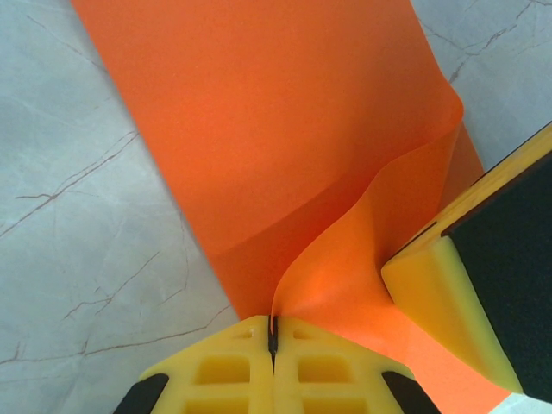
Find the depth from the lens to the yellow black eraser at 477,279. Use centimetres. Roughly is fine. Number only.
6
